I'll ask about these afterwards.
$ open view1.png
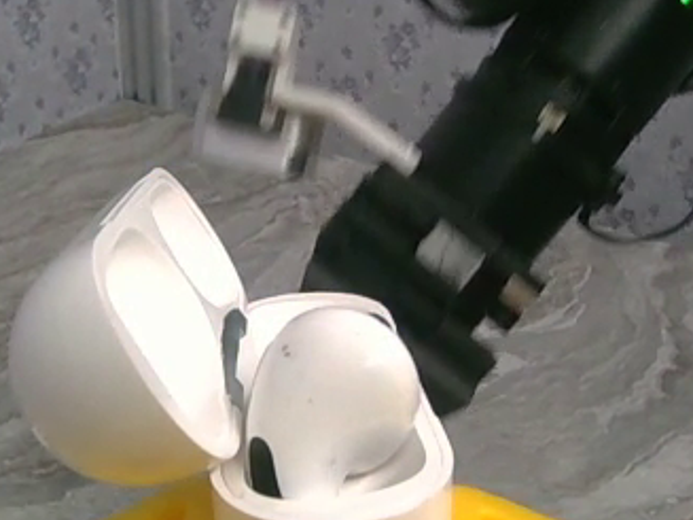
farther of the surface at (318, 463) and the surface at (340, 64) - The surface at (340, 64).
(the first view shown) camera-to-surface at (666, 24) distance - 25.1 cm.
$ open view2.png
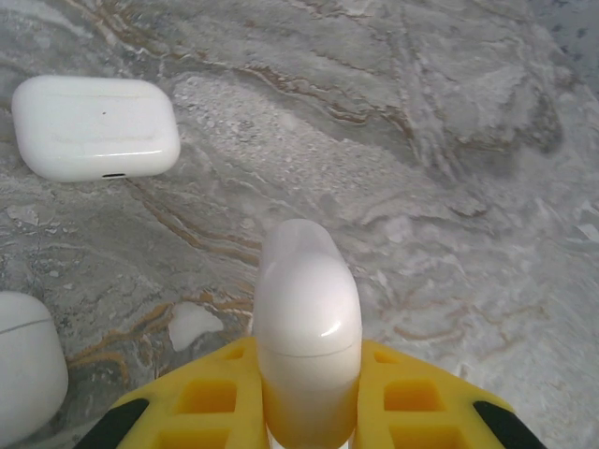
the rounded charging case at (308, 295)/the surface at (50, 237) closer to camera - The rounded charging case at (308, 295).
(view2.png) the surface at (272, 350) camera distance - 6.5 cm.
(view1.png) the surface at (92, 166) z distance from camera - 73.6 cm.
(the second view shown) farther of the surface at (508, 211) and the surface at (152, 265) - The surface at (508, 211).
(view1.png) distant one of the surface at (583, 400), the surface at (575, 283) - The surface at (575, 283).
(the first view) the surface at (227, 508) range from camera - 6.6 cm.
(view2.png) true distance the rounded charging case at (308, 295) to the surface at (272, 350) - 1.2 cm.
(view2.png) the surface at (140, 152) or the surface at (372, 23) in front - The surface at (140, 152).
